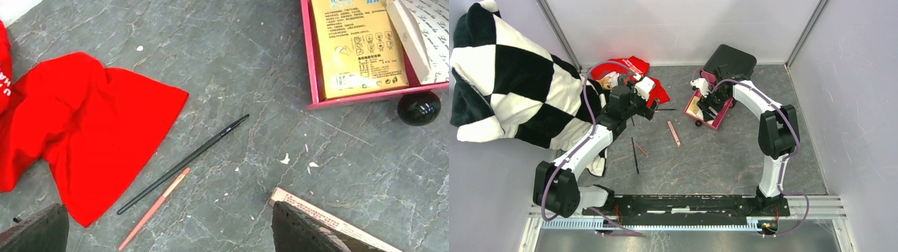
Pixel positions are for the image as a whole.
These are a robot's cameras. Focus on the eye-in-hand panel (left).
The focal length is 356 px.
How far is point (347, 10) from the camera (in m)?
0.28
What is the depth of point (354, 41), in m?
0.28
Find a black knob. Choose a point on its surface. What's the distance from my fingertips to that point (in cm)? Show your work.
Where the fingertips would meet: pixel (168, 211), depth ≈ 14.9 cm
Black knob: pixel (419, 107), depth ≈ 28.0 cm
Forward = object depth - fingertip depth = 28.0 - 14.9 = 13.1 cm
Right of the fingertips ≈ 19.8 cm
Down from the fingertips ≈ -6.6 cm
Total distance = √(forward² + right² + down²) = √(13.1² + 19.8² + (-6.6)²) = 24.6 cm
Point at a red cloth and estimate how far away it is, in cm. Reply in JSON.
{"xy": [92, 126], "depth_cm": 37.8}
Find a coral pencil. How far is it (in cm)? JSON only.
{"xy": [152, 209], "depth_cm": 34.2}
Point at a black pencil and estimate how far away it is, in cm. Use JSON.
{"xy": [182, 167], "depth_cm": 35.1}
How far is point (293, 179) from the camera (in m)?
0.33
